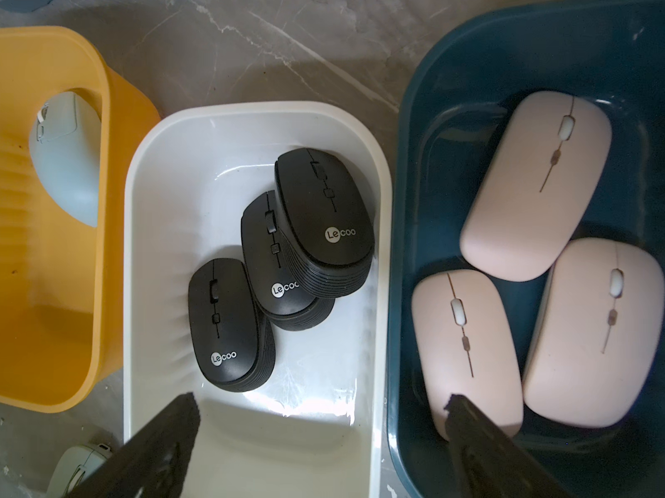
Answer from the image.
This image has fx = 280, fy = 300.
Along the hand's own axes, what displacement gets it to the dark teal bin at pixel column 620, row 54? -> 6.2 inches right / 4.2 inches up / 4.3 inches forward
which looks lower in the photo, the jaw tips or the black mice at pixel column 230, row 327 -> the jaw tips
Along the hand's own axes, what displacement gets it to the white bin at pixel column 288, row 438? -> 0.8 inches left / 5.7 inches down / 3.1 inches forward
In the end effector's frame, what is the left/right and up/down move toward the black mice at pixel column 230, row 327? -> 2.4 inches left / 2.0 inches down
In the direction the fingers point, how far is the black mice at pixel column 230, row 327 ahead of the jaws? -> approximately 3.8 inches
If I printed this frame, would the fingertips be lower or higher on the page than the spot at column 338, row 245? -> lower
